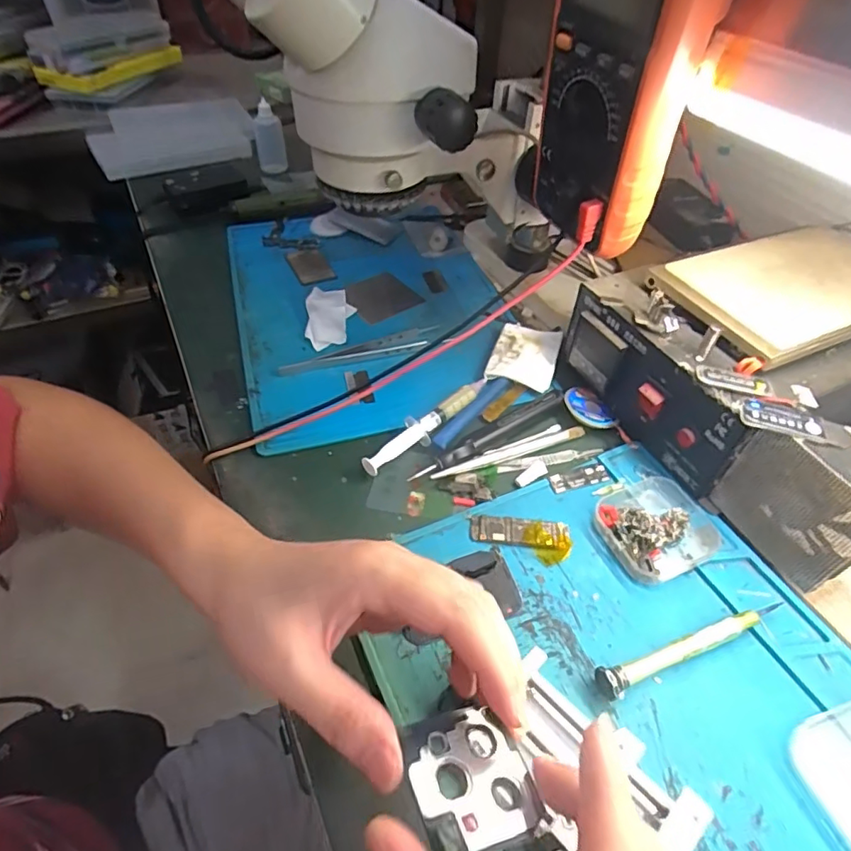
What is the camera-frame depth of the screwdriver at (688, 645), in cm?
30.5
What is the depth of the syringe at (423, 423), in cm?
42.0
